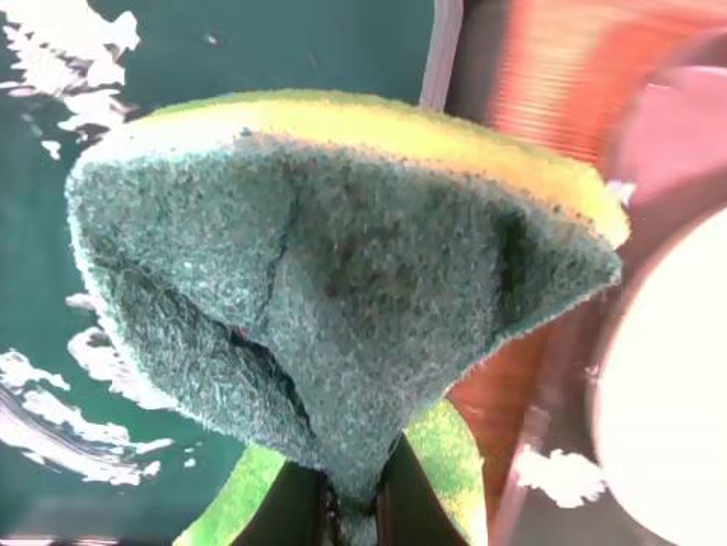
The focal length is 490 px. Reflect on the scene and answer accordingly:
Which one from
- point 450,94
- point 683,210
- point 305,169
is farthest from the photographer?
point 683,210

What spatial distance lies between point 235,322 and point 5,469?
19.3cm

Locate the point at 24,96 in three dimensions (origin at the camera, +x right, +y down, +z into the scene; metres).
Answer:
(-0.114, -0.059, 0.162)

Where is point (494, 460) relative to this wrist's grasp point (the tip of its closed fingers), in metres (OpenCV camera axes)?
(0.066, 0.057, 0.143)

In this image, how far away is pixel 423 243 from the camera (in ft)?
0.206

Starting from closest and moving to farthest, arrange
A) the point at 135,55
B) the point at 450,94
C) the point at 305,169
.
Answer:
the point at 305,169 → the point at 135,55 → the point at 450,94

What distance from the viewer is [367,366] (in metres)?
0.069

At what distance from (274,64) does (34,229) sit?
0.343 feet

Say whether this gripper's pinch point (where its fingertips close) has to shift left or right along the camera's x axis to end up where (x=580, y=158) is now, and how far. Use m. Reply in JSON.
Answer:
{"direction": "right", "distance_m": 0.091}

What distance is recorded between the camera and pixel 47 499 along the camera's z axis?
0.669 ft

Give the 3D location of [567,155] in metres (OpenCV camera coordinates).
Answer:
(0.083, -0.048, 0.201)

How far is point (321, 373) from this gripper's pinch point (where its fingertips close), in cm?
3.2

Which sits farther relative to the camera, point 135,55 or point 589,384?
point 589,384

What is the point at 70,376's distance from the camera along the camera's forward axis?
0.191 metres

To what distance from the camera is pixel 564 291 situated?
0.215 ft

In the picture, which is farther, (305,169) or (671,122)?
(671,122)

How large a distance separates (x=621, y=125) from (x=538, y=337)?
96mm

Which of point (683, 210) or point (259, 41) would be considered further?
point (683, 210)

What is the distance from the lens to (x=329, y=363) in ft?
0.228

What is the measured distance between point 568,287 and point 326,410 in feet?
0.123

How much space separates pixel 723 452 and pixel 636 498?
53mm

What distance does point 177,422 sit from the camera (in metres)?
0.203

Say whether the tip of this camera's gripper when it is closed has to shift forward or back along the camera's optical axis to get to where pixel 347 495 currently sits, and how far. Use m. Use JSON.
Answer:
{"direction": "back", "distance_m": 0.021}

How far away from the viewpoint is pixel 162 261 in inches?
2.69

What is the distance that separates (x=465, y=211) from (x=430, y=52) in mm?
139

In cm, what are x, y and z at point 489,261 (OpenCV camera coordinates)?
(1.6, -0.1, 6.4)

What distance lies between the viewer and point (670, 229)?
0.218 metres
